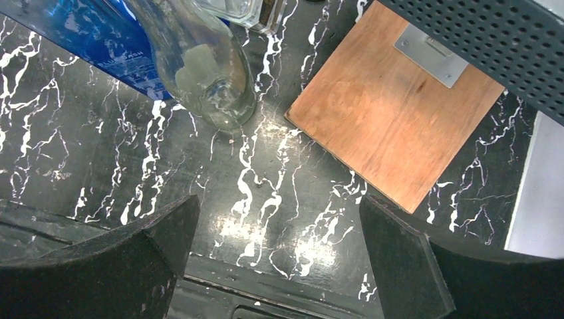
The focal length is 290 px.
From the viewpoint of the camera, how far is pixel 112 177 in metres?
0.395

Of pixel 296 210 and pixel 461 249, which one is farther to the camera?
pixel 296 210

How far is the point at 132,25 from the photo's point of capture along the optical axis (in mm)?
228

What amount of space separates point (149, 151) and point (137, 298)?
1.140 feet

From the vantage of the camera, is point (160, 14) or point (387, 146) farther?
point (387, 146)

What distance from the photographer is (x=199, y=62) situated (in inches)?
8.68

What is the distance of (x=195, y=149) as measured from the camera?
39.9cm

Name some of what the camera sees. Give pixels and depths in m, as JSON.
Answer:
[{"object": "wooden board", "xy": [392, 119], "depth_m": 0.394}]

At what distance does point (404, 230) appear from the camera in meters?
0.097

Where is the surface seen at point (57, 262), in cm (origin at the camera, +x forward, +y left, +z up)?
(6.0, 4.8, -2.1)

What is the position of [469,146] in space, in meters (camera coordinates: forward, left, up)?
(0.409, -0.267, 0.023)

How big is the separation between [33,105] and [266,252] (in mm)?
381

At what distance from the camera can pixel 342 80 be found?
0.394 metres

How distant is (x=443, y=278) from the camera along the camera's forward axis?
0.244 ft

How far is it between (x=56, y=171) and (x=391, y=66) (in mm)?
484

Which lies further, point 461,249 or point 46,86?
point 46,86

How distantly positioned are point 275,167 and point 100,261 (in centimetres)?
33.5

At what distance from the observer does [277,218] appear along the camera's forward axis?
399mm
